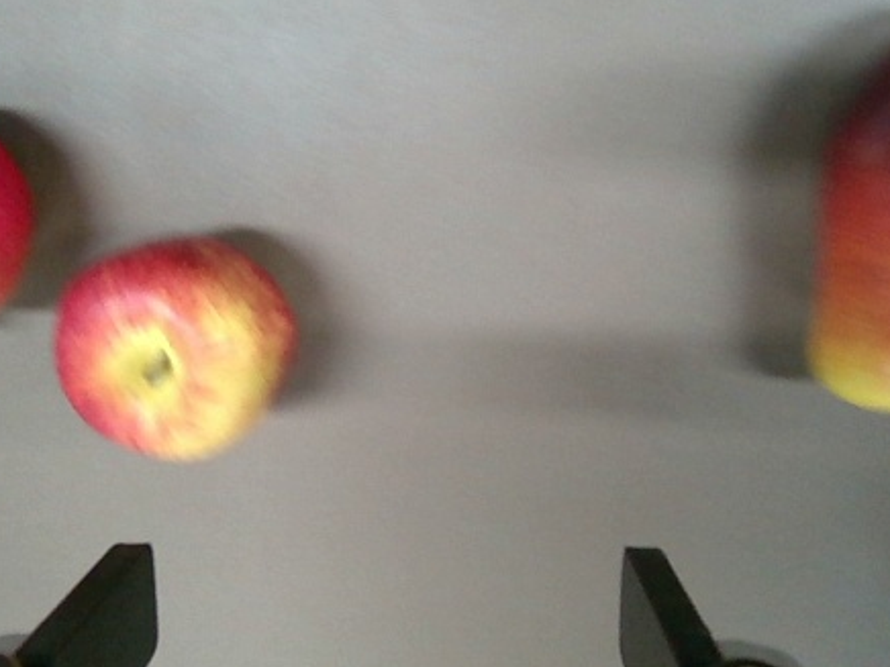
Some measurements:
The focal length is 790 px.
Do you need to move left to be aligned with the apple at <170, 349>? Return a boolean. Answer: True
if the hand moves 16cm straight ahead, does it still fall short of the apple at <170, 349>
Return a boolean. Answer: False
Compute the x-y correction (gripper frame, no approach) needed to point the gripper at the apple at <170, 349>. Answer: 7.3cm to the left, then 3.6cm up
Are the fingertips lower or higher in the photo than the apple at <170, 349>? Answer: Lower
